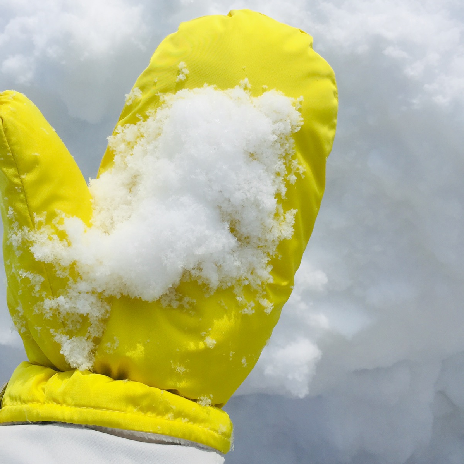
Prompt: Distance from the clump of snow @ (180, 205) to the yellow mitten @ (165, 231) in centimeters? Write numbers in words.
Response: two centimetres

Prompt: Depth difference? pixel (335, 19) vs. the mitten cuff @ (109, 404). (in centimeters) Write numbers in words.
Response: fifteen centimetres

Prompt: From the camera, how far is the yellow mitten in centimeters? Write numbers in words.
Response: thirty-six centimetres

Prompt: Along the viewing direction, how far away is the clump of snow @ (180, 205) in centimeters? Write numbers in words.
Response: thirty-six centimetres

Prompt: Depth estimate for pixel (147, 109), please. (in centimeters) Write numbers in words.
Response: thirty-nine centimetres

